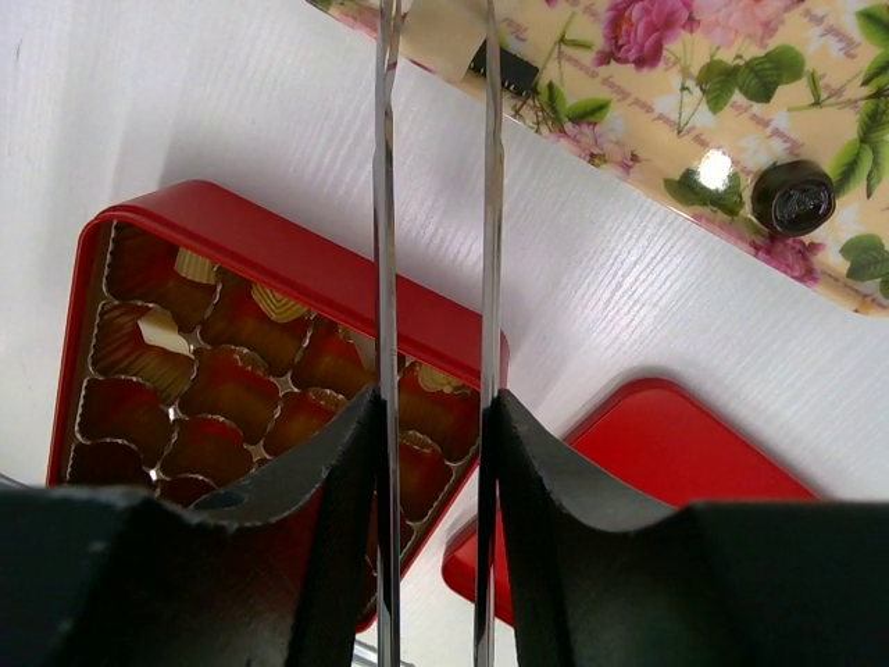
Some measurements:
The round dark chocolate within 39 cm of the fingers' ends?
yep
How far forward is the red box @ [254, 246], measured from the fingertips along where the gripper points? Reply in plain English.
For the fingertips to be even with the red box @ [254, 246], the arm must advance 8.4 cm.
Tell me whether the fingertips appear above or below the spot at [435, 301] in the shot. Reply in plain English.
The fingertips appear below the spot at [435, 301] in the shot.
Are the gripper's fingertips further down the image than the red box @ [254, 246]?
Yep.
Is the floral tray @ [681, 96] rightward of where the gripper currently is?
yep
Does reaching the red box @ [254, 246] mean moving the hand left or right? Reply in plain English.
The red box @ [254, 246] is positioned to the gripper's left.
